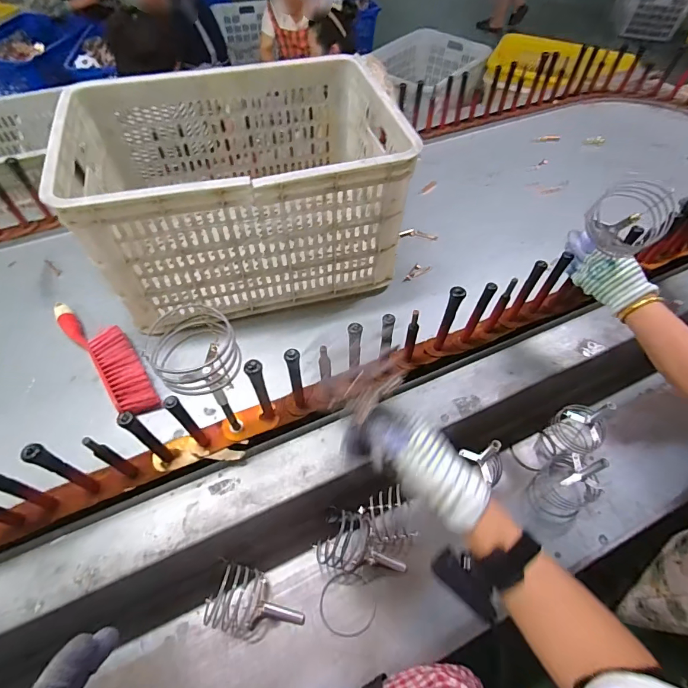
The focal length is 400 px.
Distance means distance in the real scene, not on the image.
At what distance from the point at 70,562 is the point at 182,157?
72.0cm

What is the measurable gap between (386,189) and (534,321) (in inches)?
14.26

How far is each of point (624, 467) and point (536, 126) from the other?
92.9cm

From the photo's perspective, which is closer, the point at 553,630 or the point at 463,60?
the point at 553,630

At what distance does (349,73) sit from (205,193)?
419 millimetres

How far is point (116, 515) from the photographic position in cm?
55.3

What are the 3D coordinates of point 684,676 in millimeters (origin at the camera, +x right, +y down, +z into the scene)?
(878, 859, 1022)

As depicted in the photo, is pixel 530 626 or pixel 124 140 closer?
pixel 530 626

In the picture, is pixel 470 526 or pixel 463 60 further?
pixel 463 60

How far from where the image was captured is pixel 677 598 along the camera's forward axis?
75.5 centimetres

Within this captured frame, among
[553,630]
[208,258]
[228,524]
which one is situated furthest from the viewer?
[208,258]

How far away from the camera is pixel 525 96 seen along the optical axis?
1150mm

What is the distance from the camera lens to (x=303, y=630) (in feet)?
2.028

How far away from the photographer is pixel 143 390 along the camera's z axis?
0.624 meters

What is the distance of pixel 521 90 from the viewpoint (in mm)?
1137

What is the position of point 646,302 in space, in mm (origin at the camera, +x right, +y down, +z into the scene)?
(446, -61, 588)

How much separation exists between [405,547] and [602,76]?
55.07 inches

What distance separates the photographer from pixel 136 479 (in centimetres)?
56.4

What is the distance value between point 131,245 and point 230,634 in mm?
611

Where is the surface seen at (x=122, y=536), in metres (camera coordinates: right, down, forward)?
(-0.301, 0.262, 0.537)

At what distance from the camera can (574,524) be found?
27.67 inches

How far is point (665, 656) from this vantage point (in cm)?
106.9

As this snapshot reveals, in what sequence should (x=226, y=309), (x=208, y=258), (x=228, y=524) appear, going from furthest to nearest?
(x=226, y=309) → (x=208, y=258) → (x=228, y=524)
